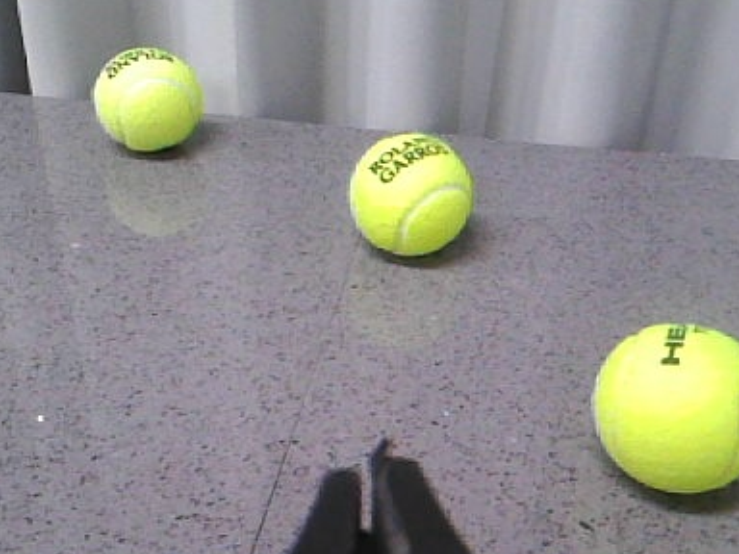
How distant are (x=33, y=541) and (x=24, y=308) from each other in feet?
0.521

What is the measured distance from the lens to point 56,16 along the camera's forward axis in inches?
27.06

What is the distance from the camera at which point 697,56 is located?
66.3 cm

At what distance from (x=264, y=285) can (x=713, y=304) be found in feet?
0.775

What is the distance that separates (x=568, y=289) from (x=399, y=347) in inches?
4.25

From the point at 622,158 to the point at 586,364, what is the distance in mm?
245

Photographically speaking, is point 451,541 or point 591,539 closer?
point 451,541

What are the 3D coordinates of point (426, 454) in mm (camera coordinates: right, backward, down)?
(24, -397, 75)

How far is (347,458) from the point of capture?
0.394 meters

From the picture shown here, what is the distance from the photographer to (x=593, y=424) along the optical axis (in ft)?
1.371

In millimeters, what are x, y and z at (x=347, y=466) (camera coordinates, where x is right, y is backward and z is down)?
(-9, -390, 78)

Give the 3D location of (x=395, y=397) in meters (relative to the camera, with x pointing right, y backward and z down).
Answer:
(0.012, -0.428, 0.054)

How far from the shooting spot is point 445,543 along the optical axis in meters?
0.092

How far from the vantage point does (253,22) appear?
2.169 ft

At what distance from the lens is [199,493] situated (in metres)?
0.375

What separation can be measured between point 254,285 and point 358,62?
24.8cm

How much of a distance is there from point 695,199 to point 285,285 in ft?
0.905

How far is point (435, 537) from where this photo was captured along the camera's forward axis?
9.4 cm

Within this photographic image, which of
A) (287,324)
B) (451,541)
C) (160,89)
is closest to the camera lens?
(451,541)

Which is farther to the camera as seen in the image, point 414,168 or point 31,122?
point 31,122

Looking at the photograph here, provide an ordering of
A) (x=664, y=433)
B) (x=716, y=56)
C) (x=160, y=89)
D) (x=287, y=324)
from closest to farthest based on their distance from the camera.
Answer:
(x=664, y=433), (x=287, y=324), (x=160, y=89), (x=716, y=56)

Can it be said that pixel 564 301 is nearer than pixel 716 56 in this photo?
Yes

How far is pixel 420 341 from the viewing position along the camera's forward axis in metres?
0.466
